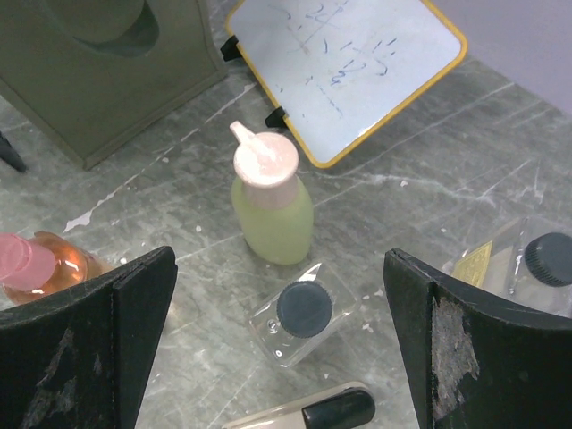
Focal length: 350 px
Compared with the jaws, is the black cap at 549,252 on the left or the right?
Right.
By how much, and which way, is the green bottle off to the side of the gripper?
Left 13 mm.
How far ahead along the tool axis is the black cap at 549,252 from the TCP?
~48 mm.
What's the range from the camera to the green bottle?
~283 mm.
